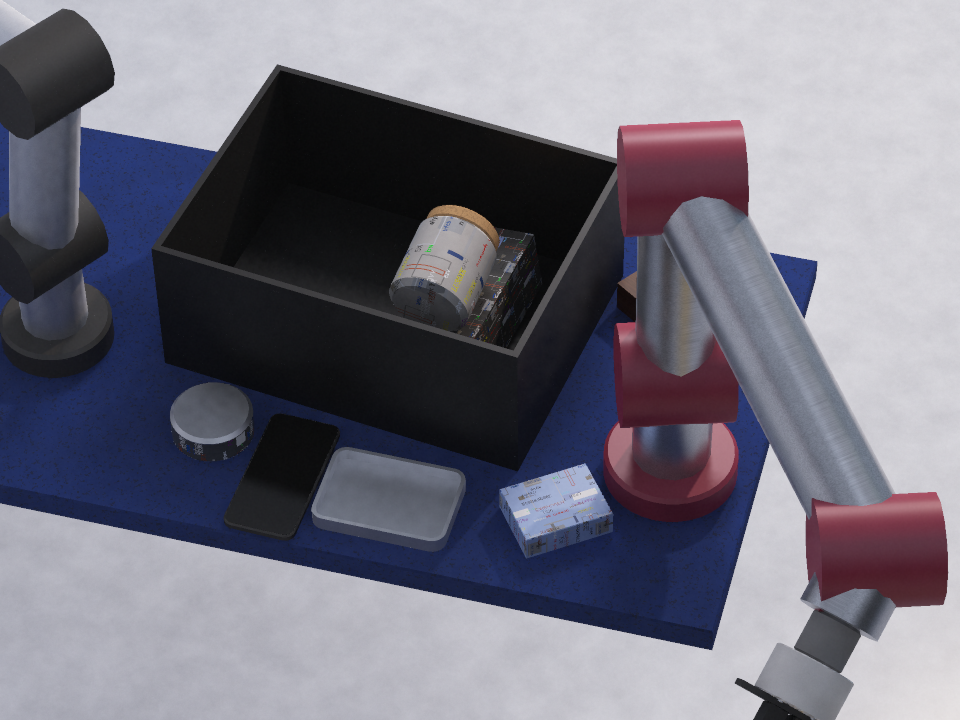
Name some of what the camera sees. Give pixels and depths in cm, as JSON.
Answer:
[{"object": "box", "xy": [556, 510], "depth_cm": 319.3}, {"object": "can", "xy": [212, 422], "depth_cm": 326.9}]

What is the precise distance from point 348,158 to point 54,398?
1.383 ft

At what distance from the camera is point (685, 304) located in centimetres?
304.2

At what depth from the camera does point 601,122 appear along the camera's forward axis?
4646 mm

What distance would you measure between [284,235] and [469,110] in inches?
47.52

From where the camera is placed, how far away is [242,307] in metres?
3.258

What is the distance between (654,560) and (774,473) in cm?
102.5

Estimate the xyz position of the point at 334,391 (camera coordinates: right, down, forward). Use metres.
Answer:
(-0.149, 0.032, 3.294)

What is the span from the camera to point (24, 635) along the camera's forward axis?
4.017 meters

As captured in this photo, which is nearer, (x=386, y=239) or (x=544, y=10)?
(x=386, y=239)

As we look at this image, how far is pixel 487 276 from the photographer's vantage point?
10.771 feet

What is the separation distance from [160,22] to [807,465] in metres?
2.157

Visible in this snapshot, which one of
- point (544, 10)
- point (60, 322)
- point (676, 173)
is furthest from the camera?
point (544, 10)

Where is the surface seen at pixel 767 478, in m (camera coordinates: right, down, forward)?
(0.374, 0.154, 4.181)

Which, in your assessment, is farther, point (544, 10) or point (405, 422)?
point (544, 10)

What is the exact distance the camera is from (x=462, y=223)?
326.5 centimetres

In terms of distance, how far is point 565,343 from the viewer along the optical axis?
330.3 centimetres

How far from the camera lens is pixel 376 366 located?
3.239 meters
